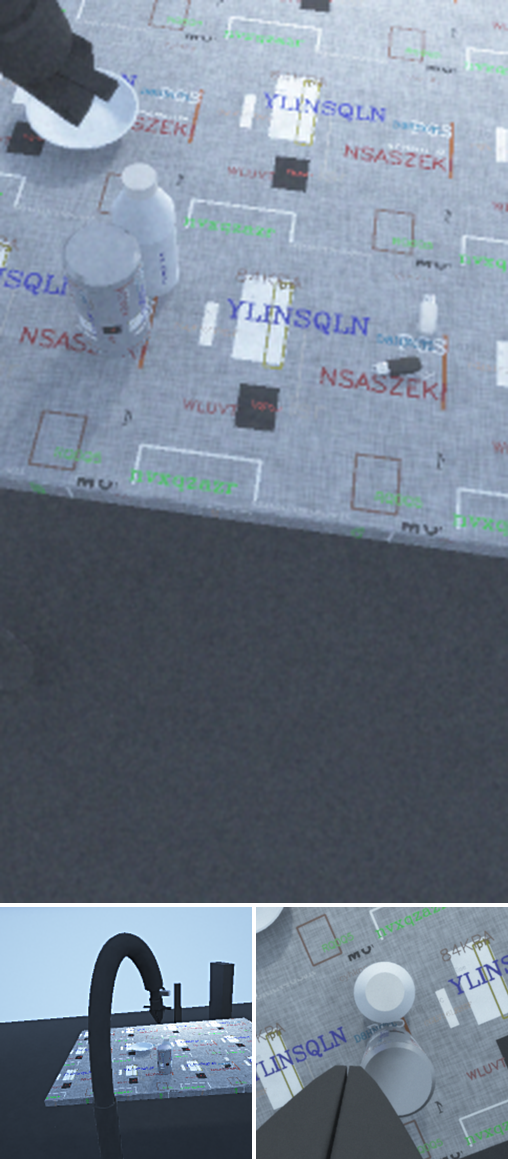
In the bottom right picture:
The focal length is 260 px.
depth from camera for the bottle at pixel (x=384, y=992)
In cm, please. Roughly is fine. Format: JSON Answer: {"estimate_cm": 19}
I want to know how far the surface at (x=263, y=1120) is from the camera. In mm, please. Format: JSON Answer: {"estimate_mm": 354}
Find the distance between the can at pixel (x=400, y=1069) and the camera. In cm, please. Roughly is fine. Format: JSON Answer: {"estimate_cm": 22}
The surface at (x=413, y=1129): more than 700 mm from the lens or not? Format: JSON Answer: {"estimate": false}
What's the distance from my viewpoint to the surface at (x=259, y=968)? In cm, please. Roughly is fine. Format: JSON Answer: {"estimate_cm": 32}
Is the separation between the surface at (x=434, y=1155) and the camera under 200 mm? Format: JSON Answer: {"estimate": false}
